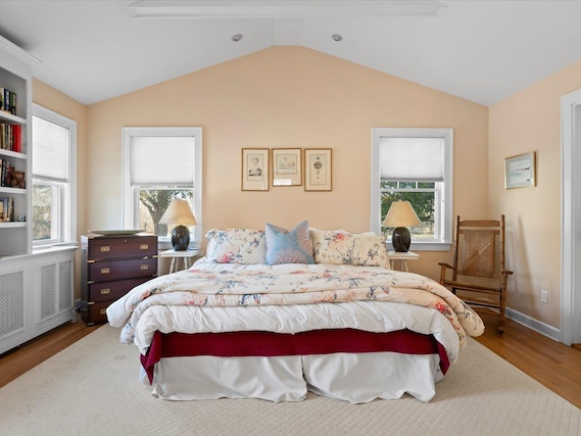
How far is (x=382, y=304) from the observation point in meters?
1.99

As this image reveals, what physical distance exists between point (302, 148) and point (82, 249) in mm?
2716

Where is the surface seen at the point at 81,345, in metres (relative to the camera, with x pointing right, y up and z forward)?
(-1.80, -1.10, 2.72)

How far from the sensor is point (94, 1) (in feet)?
8.17

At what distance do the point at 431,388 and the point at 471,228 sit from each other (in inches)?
96.9

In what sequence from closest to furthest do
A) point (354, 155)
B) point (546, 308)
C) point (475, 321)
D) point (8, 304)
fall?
1. point (475, 321)
2. point (8, 304)
3. point (546, 308)
4. point (354, 155)

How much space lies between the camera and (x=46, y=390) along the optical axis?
2.01 meters

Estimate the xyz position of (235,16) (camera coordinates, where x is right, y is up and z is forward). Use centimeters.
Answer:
(-50, 182, 289)

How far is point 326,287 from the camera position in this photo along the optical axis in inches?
81.6

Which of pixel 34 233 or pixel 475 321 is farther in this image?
pixel 34 233

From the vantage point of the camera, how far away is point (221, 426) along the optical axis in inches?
66.5

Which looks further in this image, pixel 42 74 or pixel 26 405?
pixel 42 74

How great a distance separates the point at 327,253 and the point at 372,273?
0.81 meters

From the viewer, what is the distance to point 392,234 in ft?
12.5

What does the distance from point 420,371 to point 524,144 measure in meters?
2.80

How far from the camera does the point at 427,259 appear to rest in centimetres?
400

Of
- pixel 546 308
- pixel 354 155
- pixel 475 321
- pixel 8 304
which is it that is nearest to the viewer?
pixel 475 321

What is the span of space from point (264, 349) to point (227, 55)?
11.1 ft

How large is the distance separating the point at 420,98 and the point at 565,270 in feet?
7.77

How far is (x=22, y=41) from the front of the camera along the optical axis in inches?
106

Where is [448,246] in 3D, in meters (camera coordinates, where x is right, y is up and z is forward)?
(1.96, -0.35, 3.99)

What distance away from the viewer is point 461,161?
3991mm

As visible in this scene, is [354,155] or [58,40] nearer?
[58,40]
